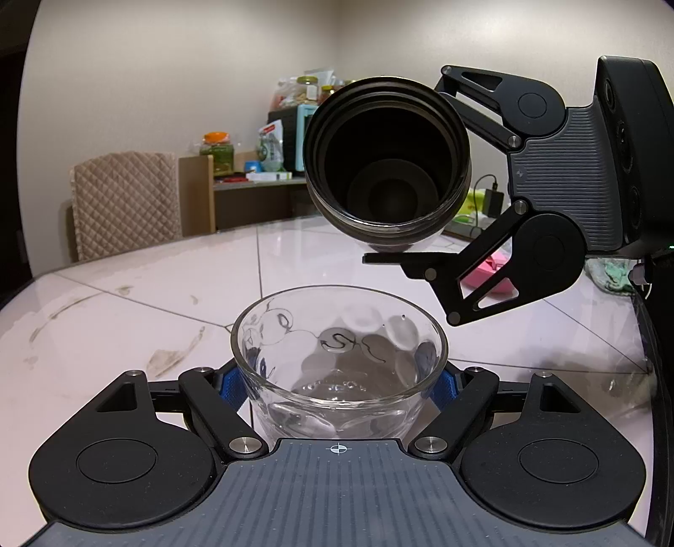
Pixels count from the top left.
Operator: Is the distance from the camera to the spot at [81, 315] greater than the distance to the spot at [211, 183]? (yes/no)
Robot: No.
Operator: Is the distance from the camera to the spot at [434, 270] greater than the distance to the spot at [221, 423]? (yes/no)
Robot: Yes.
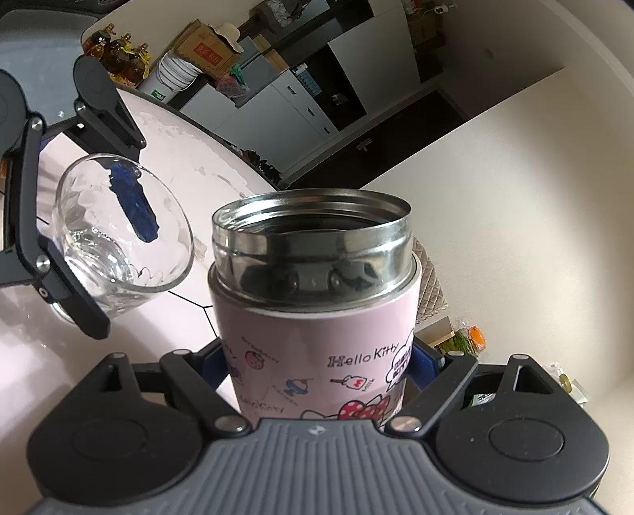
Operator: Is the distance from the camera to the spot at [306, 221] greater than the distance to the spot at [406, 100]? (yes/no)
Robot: No.
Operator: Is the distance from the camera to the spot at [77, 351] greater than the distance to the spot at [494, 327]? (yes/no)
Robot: No.
